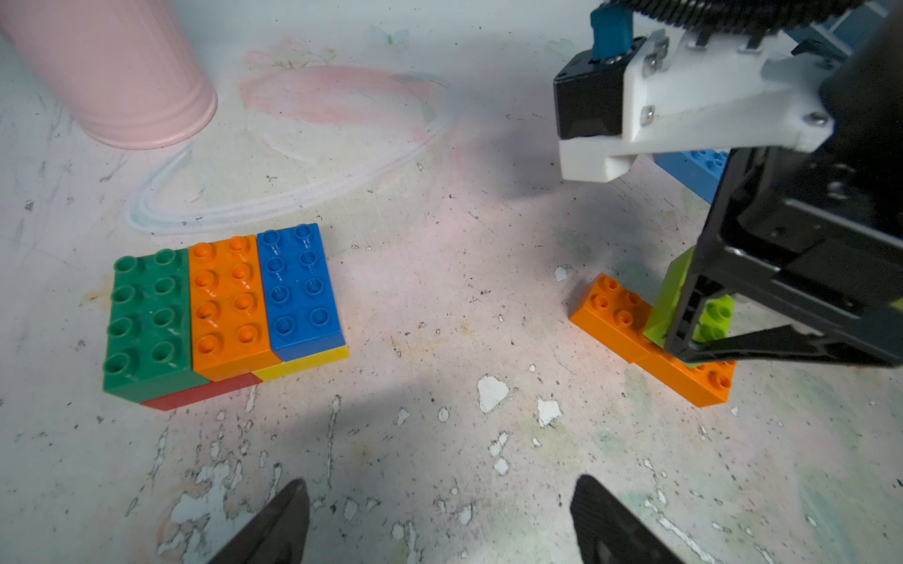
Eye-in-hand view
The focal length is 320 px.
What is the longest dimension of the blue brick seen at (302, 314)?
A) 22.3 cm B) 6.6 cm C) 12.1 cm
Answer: B
